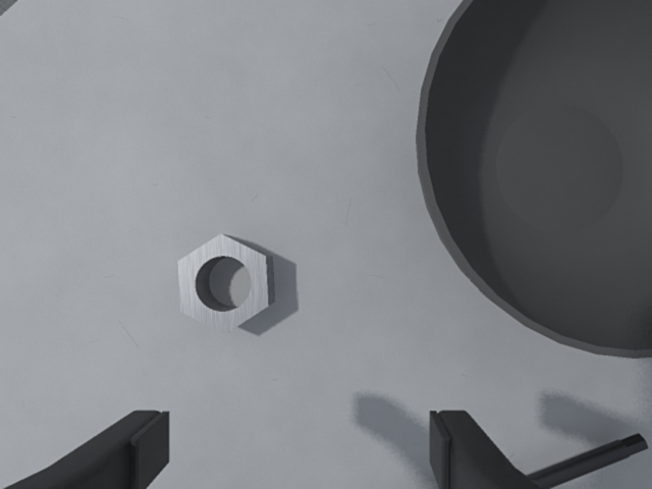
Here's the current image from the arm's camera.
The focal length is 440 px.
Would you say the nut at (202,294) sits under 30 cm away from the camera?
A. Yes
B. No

A

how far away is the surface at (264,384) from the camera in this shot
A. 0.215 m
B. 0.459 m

A

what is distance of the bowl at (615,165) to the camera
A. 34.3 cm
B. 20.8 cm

B

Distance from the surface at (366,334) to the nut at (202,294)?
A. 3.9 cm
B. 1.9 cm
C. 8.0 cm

C

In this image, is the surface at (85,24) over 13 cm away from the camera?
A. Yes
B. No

A

